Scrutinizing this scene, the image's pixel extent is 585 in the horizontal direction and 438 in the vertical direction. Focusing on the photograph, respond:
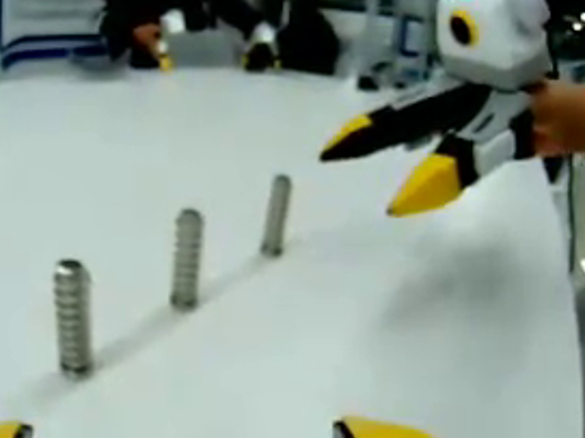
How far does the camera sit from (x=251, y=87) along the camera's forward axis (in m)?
1.158

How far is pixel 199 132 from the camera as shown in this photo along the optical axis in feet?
2.092

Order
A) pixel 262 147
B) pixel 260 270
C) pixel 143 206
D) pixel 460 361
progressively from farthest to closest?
pixel 262 147 → pixel 143 206 → pixel 260 270 → pixel 460 361

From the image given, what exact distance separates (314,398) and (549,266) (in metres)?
0.321

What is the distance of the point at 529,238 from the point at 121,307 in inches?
17.05

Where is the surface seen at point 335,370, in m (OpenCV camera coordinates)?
(0.025, 0.077, 0.229)

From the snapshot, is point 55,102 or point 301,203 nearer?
point 301,203

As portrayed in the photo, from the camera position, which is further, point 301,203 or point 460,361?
point 301,203

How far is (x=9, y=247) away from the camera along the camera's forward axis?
0.888 feet

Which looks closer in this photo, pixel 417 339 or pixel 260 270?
pixel 417 339

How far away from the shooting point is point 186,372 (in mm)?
207

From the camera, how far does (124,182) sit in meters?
0.415

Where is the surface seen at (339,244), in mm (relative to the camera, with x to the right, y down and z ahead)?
(39, 21, 369)

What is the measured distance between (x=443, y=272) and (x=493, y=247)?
0.105 meters

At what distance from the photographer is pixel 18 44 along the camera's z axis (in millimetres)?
1938

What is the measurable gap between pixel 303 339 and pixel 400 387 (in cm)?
6.1

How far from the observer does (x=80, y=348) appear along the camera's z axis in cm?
18.3

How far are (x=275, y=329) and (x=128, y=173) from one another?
26.8 centimetres

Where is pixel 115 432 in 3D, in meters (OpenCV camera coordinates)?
(-0.068, 0.089, 0.163)

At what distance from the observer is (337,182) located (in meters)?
0.521

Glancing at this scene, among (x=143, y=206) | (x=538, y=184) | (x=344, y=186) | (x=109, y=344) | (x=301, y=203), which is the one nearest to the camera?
(x=109, y=344)

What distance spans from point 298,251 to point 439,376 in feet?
0.487

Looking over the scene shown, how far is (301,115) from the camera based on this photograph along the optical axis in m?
0.888
